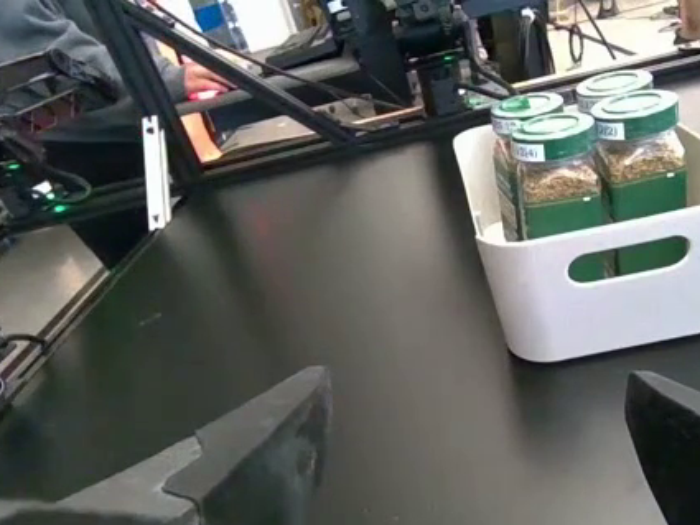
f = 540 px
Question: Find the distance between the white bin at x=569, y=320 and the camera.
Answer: 11.1 inches

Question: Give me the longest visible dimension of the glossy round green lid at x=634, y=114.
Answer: 1.6 inches

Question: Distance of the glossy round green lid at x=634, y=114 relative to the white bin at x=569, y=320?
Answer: 4.4 inches

